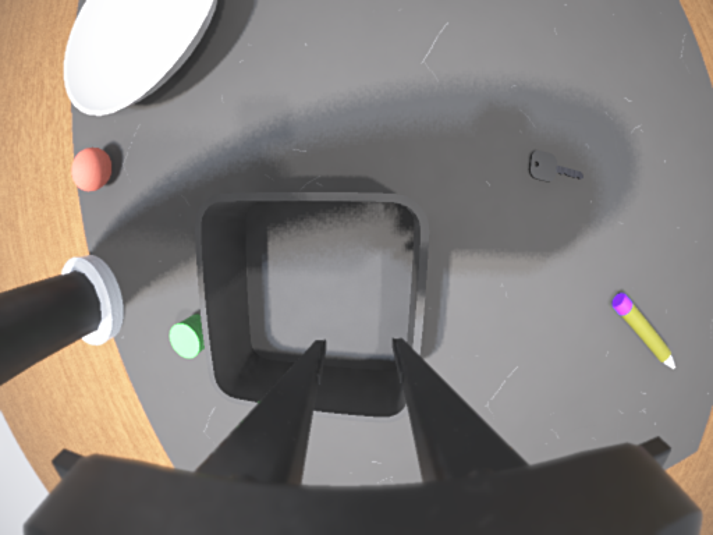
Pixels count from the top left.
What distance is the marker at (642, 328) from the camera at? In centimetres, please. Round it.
20
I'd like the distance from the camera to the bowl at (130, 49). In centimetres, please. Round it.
22
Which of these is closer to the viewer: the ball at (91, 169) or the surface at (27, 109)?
ball at (91, 169)
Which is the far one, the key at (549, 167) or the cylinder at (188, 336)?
cylinder
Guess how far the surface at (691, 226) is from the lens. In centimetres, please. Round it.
19
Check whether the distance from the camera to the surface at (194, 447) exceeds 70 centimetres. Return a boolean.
False
